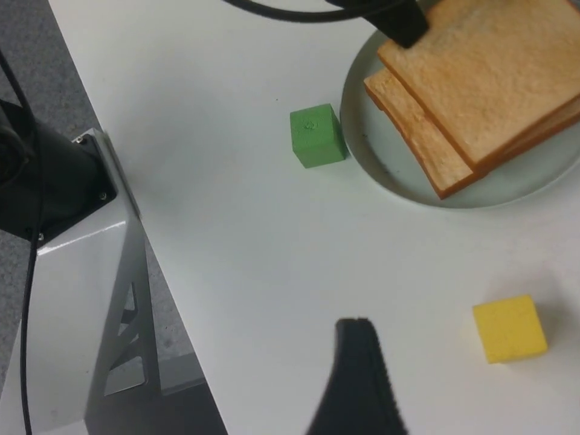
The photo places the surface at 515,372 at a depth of 14.3 inches.
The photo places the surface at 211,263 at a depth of 18.1 inches.
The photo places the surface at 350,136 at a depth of 17.2 inches.
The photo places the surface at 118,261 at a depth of 19.8 inches.
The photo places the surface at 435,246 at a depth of 15.9 inches.
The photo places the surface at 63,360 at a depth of 20.8 inches.
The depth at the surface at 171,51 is 21.7 inches.
